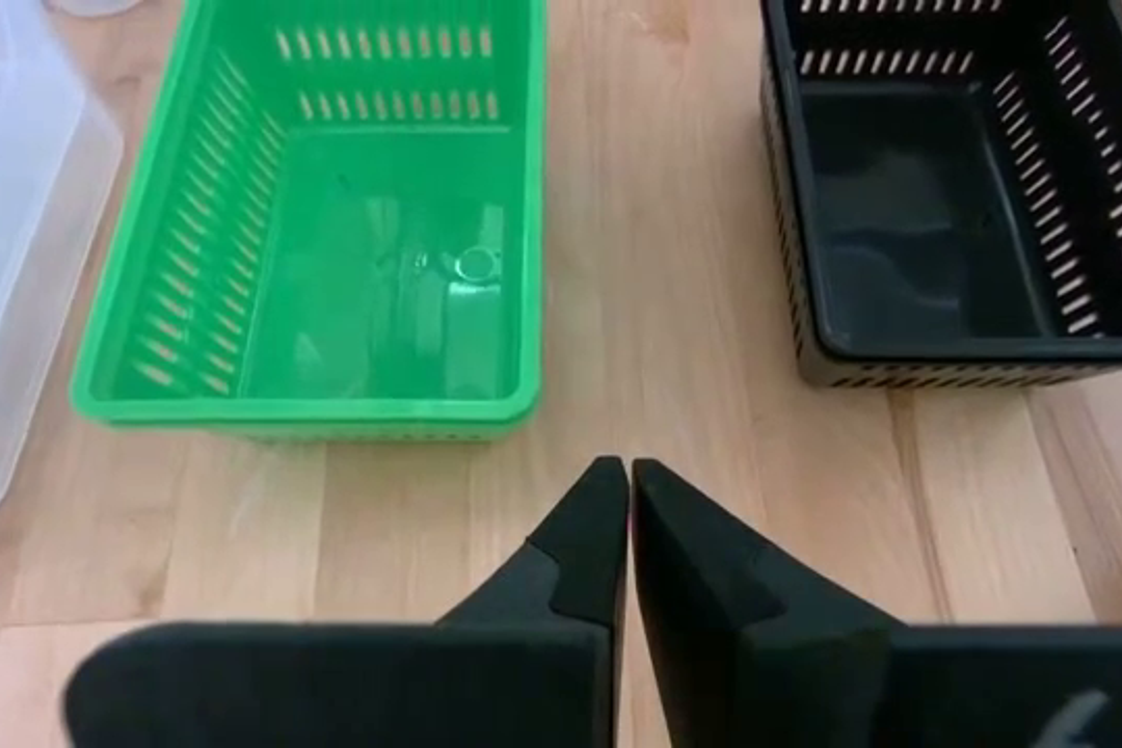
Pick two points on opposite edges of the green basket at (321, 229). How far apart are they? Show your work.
Physical size ≈ 11.7 cm
Edges: (121, 215), (540, 219)
Size in the image = √((540 − 121)² + (219 − 215)²) = 419 px
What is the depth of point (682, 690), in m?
0.076
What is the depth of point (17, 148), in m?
0.215
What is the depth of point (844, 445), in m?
0.219
